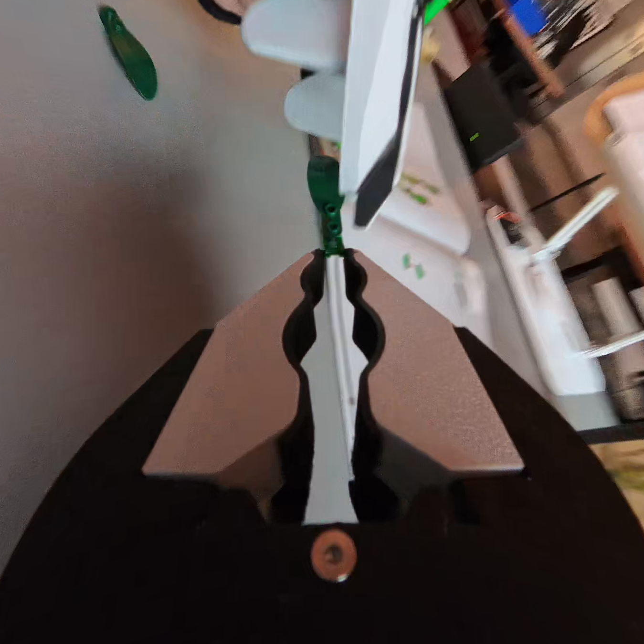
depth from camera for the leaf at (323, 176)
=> 5.9 inches
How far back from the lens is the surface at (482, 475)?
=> 2.6 inches
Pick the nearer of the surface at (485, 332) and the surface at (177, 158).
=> the surface at (177, 158)
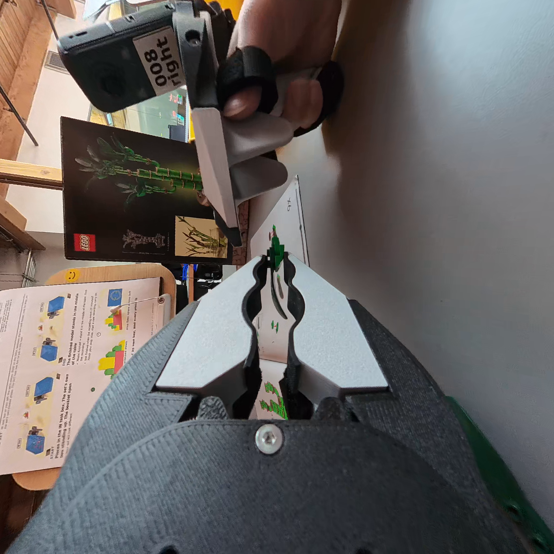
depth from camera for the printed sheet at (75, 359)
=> 15.1 inches
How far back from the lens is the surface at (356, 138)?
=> 6.5 inches
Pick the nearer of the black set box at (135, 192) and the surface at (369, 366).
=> the surface at (369, 366)
